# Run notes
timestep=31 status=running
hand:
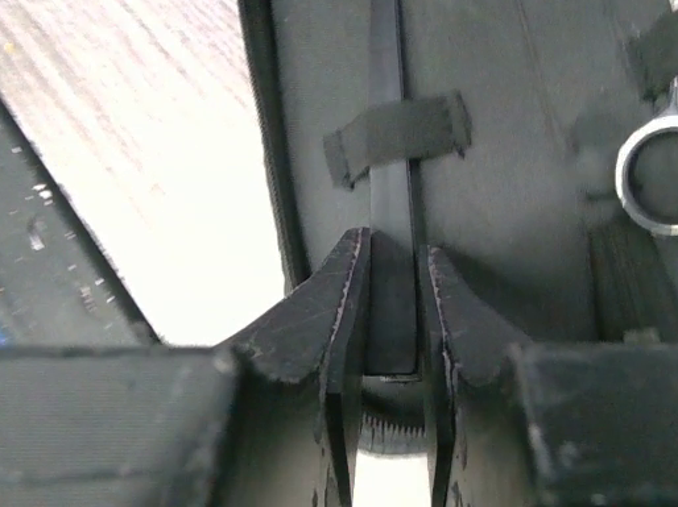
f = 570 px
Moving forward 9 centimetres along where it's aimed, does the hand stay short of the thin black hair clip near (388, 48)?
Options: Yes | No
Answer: No
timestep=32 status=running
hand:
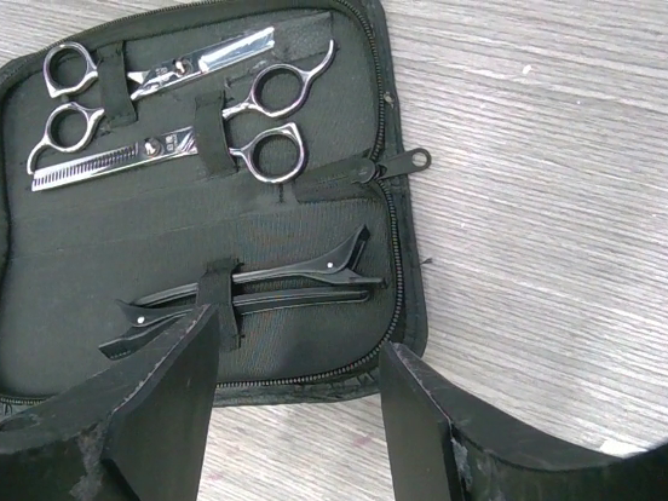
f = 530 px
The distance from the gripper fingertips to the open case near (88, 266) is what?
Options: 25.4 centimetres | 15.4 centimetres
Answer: 15.4 centimetres
